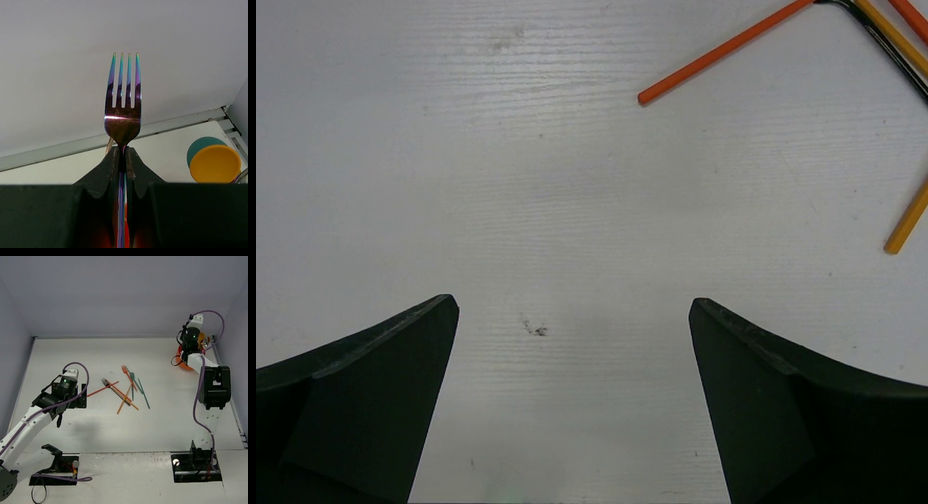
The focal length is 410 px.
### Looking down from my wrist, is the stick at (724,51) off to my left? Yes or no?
no

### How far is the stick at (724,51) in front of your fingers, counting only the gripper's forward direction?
about 0.168 meters

